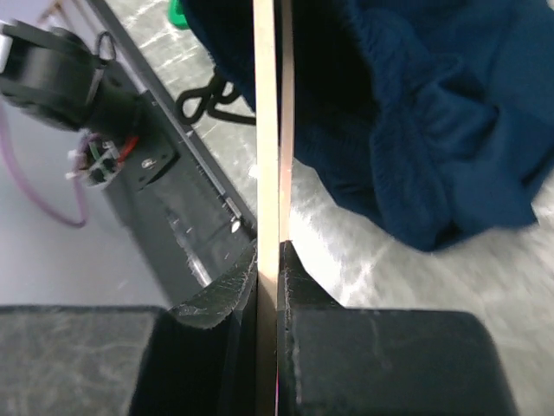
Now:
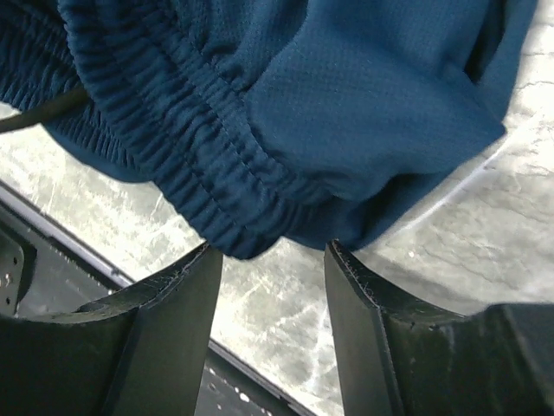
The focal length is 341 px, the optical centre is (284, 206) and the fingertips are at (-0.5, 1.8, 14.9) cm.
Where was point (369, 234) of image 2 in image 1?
[437, 247]
